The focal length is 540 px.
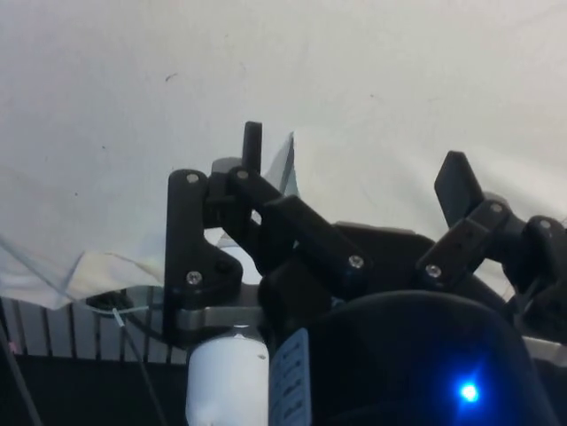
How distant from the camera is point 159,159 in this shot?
66.1 cm

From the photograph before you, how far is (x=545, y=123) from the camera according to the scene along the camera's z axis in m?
0.661

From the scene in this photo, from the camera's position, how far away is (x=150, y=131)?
24.95 inches

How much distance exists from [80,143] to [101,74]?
0.319ft

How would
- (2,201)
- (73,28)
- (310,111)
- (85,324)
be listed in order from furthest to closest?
1. (85,324)
2. (2,201)
3. (310,111)
4. (73,28)

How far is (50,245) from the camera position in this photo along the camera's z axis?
746 millimetres

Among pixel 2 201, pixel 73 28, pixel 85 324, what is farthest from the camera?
pixel 85 324

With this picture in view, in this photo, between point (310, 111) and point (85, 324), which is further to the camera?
point (85, 324)

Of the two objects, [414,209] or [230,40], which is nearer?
[230,40]

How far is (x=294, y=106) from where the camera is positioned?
24.52 inches

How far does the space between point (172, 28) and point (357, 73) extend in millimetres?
203

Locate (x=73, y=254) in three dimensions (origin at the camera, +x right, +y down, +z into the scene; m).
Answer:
(-0.296, 0.045, 0.760)

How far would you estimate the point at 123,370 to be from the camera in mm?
948

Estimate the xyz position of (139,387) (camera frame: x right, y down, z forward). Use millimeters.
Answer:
(-252, 285, 939)

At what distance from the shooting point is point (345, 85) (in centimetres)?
60.8

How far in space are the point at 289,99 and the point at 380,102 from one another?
10.6cm

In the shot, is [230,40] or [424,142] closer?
[230,40]

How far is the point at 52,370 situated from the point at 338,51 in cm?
71.7

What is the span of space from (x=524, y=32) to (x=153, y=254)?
0.539 meters

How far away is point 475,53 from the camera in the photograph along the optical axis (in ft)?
1.945

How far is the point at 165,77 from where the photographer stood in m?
0.588

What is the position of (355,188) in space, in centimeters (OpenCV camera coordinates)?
(9.3, -4.5, 71.1)

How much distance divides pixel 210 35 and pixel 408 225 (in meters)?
0.378
